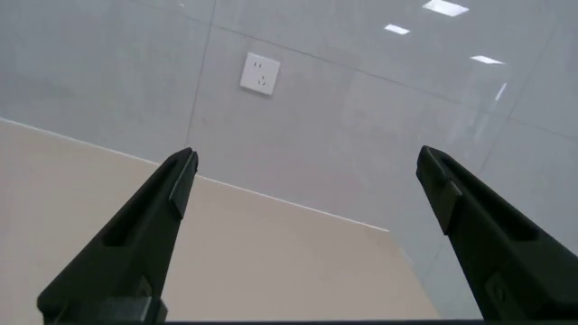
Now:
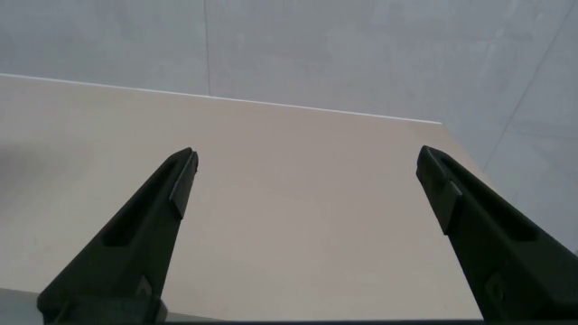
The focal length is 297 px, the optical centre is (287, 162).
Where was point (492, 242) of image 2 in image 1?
on the gripper
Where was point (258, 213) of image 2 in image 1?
[211, 299]
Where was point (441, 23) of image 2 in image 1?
[396, 144]
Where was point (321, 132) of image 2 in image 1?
[283, 221]
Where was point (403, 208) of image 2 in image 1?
[350, 312]
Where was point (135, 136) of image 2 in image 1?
[99, 196]
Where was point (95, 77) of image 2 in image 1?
[71, 126]
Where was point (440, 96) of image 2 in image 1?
[392, 204]
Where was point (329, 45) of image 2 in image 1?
[302, 143]
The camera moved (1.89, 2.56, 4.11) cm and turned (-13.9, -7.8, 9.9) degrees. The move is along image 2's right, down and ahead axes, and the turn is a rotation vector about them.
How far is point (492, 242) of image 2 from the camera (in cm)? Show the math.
Same point in image 1: it moves with the camera, so can't triangulate
Estimated depth ≈ 7.5 cm
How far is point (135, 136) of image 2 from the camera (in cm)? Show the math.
Same point in image 1: (99, 196)
Lens distortion: small
Corrected for the turn = (99, 196) rotated by (13.9, 7.8, -9.9) degrees = (155, 150)
Shift in x = 155 - 135 = 20 px
Pixels from centre = 155 - 287 = -132 px
Depth = (focal length * move right - pixels from centre * move ahead) / shift = (297 * 1.89 - (-132) * 4.11) / 20 = (561.33 - (-542.52)) / 20 = 1103.85 / 20 = 55.2 cm
